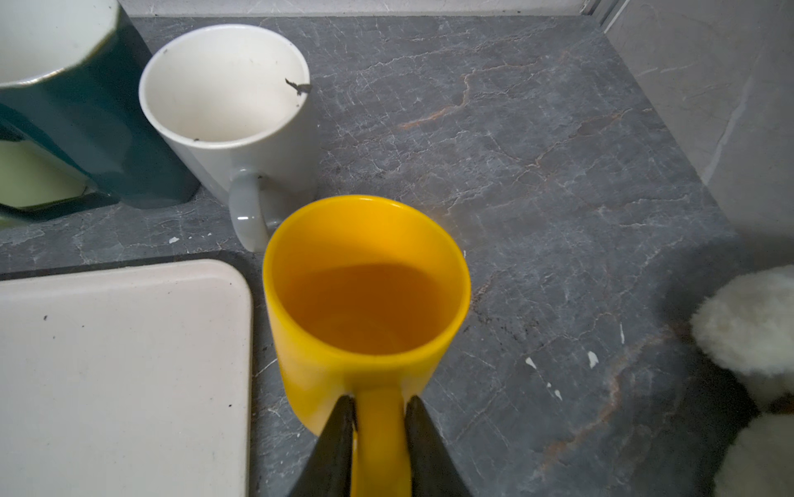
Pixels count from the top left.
whats the distance gripper tips -> the handle at <381, 468>

Approx. 2.7 centimetres.

